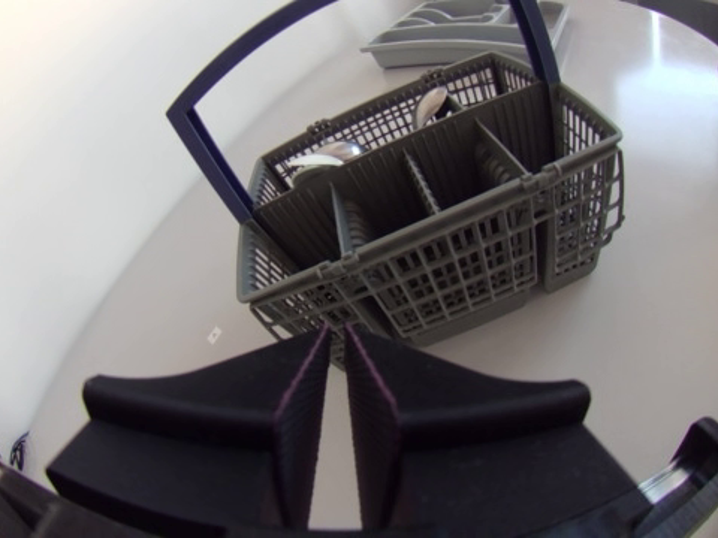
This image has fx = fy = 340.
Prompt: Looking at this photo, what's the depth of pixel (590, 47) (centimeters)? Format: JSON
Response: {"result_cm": 35.7}

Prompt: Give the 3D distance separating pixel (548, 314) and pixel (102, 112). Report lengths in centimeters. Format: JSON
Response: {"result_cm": 72.0}

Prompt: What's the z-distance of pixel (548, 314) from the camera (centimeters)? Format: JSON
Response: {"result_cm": 21.0}

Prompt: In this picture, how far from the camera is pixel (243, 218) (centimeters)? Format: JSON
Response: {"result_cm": 20.7}

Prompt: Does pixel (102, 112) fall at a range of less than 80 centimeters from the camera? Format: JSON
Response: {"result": true}

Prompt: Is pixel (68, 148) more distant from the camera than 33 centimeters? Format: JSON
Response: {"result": true}

